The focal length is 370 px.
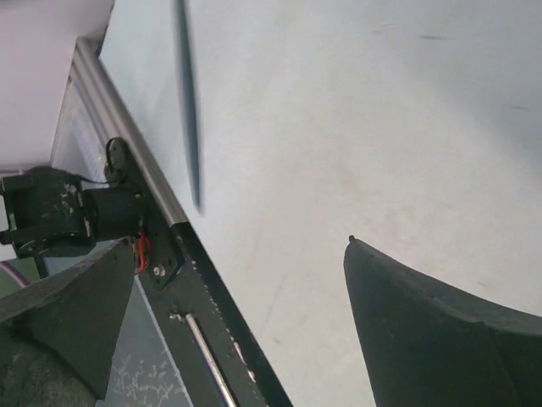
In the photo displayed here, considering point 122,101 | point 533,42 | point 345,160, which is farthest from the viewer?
point 122,101

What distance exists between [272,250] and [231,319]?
9.6cm

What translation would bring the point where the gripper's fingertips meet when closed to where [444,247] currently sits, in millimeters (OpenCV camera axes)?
(111, 8, 66)

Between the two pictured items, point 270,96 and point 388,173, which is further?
point 270,96

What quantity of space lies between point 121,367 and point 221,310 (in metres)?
0.286

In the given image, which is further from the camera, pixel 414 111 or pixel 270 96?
pixel 270 96

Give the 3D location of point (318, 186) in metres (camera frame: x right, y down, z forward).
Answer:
(0.034, -0.013, 0.268)

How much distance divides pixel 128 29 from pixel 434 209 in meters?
0.413

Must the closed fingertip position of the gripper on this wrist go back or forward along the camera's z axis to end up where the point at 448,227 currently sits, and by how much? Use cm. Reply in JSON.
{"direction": "forward", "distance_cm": 6.3}

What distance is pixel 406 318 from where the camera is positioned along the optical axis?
0.096 meters

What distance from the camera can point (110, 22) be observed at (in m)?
0.471

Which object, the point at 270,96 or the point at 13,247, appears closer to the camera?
the point at 270,96

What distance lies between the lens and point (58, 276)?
0.096 m

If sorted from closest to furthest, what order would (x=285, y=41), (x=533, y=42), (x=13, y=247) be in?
(x=533, y=42), (x=285, y=41), (x=13, y=247)

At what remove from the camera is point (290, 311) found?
0.298 meters

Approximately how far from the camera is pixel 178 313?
408mm

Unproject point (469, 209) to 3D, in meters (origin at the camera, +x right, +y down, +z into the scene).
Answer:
(0.106, 0.003, 0.204)

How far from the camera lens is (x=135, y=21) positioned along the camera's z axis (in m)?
0.426

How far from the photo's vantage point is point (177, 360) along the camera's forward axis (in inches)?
16.49

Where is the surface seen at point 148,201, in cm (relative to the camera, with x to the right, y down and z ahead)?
(-14.4, -0.2, 42.0)

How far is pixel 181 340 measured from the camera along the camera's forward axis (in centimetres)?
40.9

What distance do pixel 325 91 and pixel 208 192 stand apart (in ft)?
0.510

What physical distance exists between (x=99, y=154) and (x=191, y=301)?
0.276 m

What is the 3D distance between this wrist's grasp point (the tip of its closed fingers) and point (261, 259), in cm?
16.9

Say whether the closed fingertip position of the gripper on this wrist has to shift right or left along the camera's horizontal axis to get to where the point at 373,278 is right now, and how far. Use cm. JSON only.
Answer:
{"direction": "right", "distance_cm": 4.6}

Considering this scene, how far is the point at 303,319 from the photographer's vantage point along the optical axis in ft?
0.951

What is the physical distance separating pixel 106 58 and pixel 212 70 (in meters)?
0.242
